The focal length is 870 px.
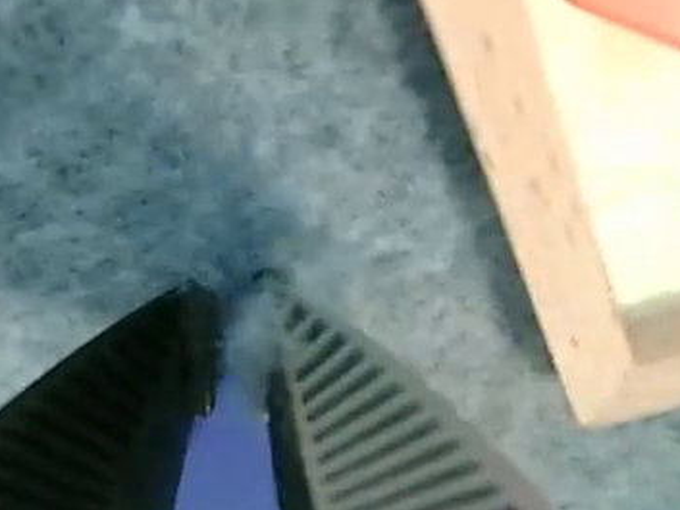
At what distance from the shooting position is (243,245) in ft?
0.373

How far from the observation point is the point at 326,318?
4.49 inches

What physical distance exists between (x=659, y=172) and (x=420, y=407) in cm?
4.0

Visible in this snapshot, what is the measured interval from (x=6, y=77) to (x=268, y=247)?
1.55 inches

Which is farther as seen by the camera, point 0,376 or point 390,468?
point 0,376

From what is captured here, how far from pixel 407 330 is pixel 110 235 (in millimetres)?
43

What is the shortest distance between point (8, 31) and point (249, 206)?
0.036 m

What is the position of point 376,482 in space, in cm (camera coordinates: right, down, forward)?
(0.3, 2.3, 9.1)

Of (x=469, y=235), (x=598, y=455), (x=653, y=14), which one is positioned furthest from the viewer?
(x=598, y=455)

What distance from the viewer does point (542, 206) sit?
0.337 ft

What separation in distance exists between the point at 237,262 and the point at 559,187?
41 millimetres

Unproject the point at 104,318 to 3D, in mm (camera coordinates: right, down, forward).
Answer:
(-33, 9, 120)

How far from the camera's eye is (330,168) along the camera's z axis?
108 millimetres

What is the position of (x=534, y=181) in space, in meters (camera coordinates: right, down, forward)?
(0.022, -0.008, 0.101)

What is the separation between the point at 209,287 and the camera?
0.118 m

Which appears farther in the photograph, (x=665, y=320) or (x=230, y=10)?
(x=665, y=320)

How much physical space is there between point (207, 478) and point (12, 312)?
0.137 feet

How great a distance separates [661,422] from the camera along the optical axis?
135 millimetres

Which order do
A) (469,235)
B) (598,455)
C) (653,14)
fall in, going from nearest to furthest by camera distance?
(653,14) → (469,235) → (598,455)

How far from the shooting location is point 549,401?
132mm

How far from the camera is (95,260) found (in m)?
0.114

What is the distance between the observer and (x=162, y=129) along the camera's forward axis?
103 mm
